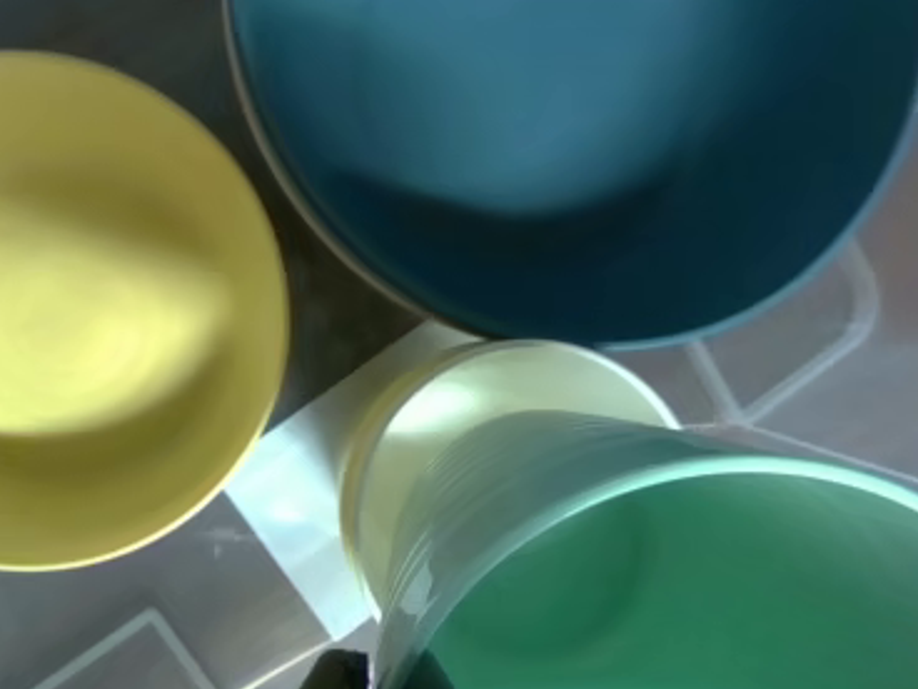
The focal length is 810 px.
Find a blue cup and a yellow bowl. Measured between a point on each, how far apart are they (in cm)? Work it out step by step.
Blue cup: pixel (579, 131), depth ≈ 24.5 cm
Yellow bowl: pixel (18, 313), depth ≈ 22.9 cm
Difference across the image ≈ 17.3 cm
Depth difference = 24.5 − 22.9 = 1.6 cm
Total distance = √(difference across the image² + depth difference²) = √(17.3² + 1.6²) = 17.4 cm
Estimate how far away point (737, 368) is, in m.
0.300
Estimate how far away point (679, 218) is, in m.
0.231
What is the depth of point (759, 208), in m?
0.212
